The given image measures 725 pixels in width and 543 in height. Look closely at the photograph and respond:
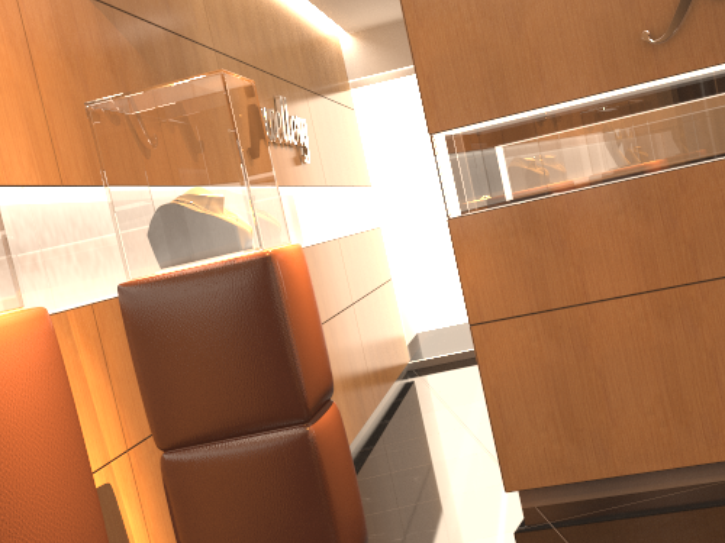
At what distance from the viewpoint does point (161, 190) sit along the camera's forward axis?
356cm

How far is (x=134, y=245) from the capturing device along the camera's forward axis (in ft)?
11.7

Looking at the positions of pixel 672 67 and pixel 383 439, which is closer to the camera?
pixel 672 67

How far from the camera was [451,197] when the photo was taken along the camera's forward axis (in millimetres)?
6081

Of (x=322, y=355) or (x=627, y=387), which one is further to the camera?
(x=627, y=387)

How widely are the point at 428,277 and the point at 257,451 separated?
9.15 metres

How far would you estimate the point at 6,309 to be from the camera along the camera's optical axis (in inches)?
70.9

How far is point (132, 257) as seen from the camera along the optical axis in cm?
358

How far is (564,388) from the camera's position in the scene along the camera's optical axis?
19.7 ft

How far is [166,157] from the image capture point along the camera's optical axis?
3.55 meters

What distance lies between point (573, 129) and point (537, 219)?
437 millimetres

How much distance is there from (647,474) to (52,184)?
3.17 m

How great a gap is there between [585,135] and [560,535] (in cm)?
180

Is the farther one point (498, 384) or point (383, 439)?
point (383, 439)

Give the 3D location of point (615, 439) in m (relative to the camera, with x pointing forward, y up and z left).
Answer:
(5.95, -0.79, -1.18)

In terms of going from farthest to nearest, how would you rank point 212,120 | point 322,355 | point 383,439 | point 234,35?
1. point 383,439
2. point 234,35
3. point 322,355
4. point 212,120

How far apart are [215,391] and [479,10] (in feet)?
9.85

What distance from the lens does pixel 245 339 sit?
11.5 feet

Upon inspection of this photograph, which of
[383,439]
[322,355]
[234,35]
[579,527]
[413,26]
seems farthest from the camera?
[383,439]

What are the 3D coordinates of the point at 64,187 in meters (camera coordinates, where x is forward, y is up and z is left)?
(4.36, 0.28, 1.00)

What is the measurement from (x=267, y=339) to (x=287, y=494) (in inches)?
17.1

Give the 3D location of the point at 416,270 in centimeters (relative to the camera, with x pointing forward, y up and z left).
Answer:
(1264, 1, -53)

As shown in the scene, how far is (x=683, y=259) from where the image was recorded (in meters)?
5.78
